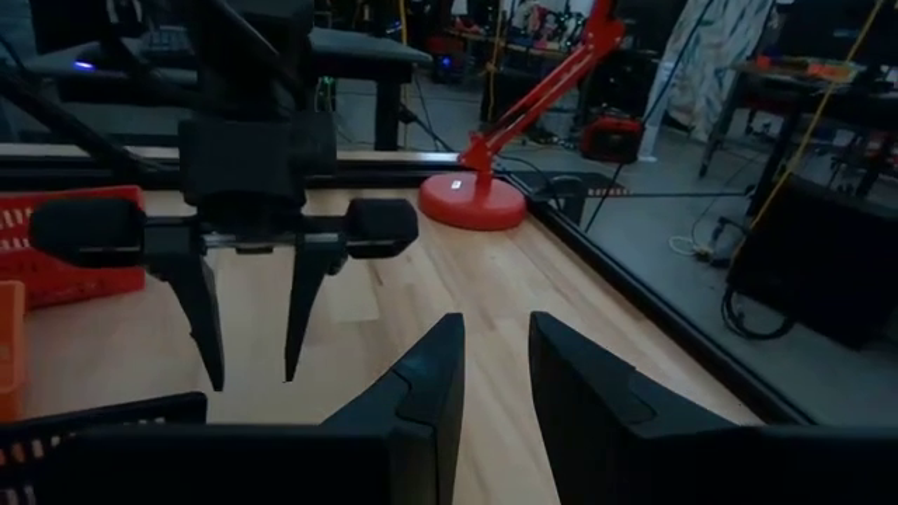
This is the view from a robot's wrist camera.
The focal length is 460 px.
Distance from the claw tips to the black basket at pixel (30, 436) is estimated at 9 inches.
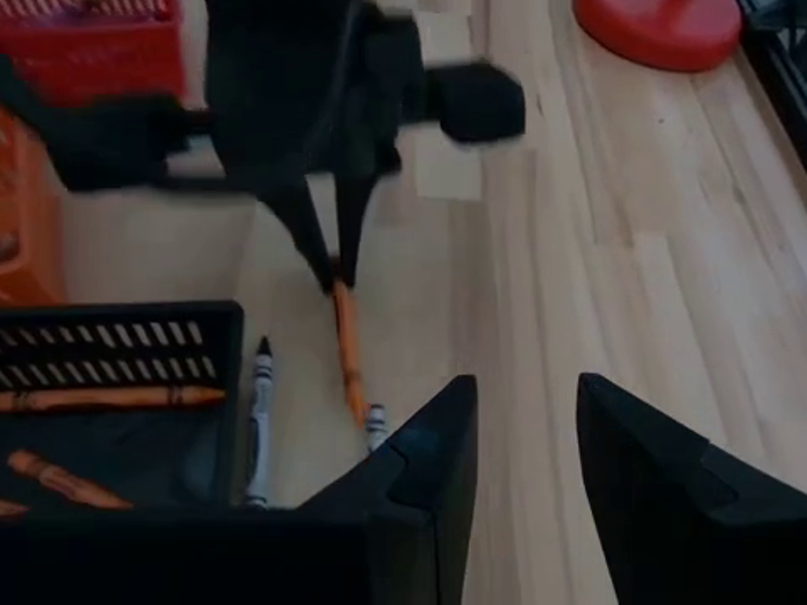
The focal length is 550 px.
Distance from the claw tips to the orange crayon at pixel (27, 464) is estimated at 9 inches.
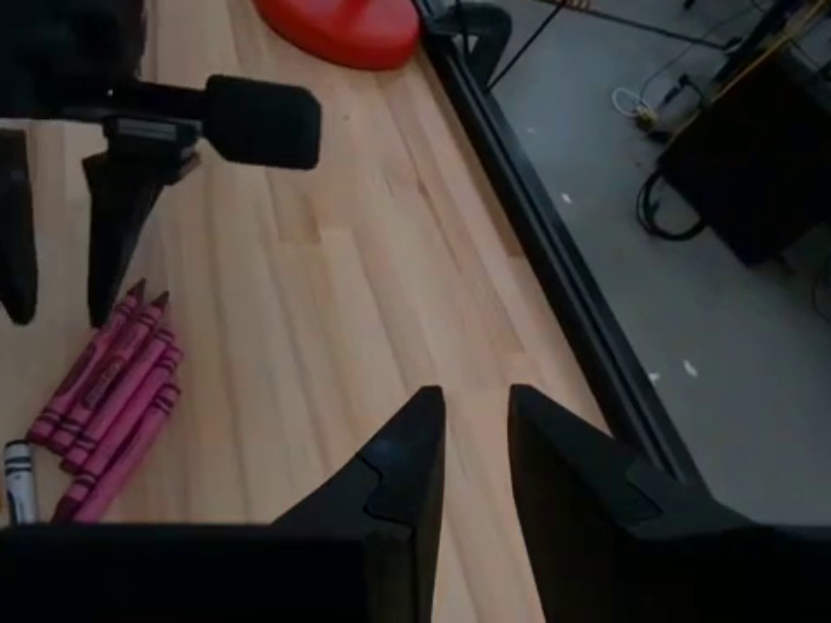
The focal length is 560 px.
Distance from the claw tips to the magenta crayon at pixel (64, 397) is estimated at 8 inches.
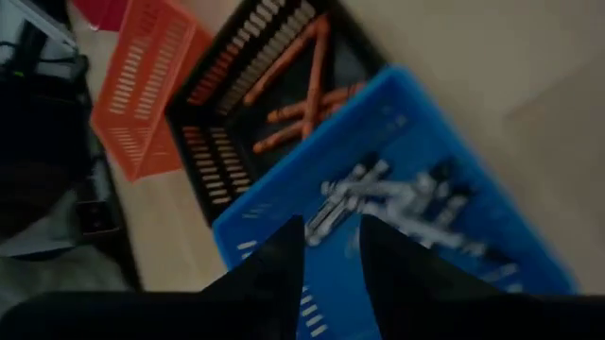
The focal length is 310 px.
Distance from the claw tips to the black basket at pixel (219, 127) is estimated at 8 inches.
